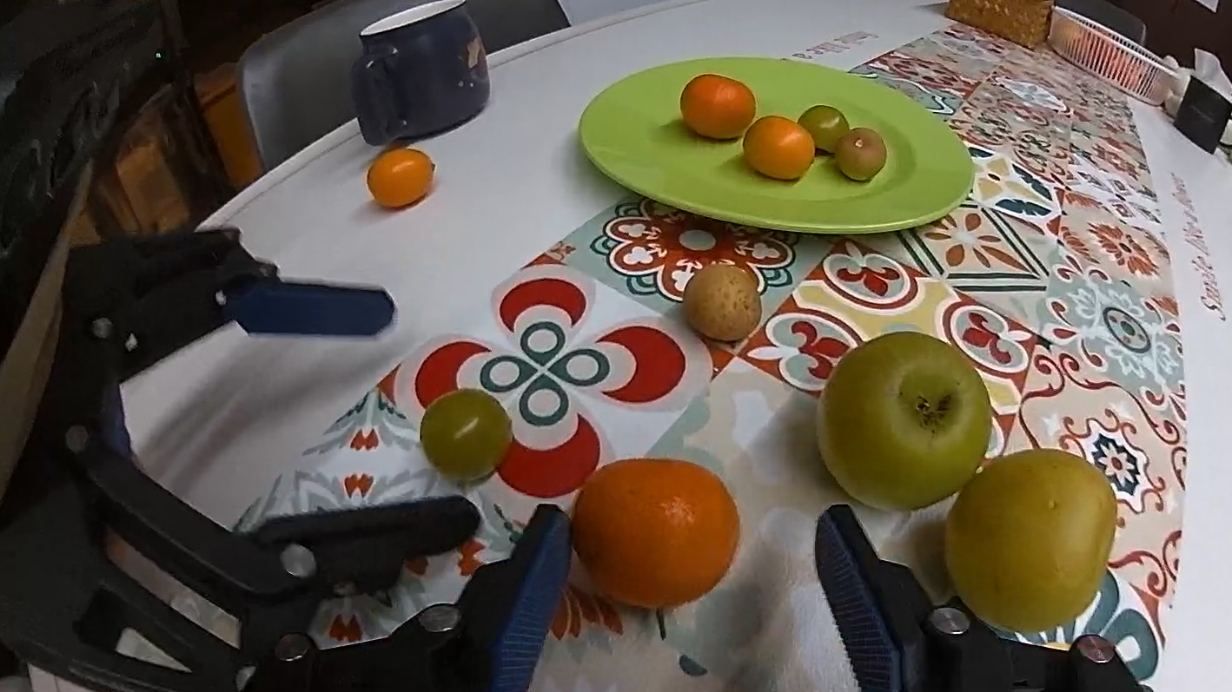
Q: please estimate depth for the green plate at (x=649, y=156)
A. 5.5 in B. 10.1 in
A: B. 10.1 in
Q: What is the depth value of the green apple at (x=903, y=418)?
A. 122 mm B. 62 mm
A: A. 122 mm
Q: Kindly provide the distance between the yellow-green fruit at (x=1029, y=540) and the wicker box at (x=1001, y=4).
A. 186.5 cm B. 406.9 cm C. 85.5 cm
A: C. 85.5 cm
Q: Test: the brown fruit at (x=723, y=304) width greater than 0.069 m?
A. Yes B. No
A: B. No
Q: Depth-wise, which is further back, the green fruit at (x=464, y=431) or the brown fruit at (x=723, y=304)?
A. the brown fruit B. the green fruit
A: A. the brown fruit
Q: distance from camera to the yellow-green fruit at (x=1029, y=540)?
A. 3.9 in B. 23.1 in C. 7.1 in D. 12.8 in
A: A. 3.9 in
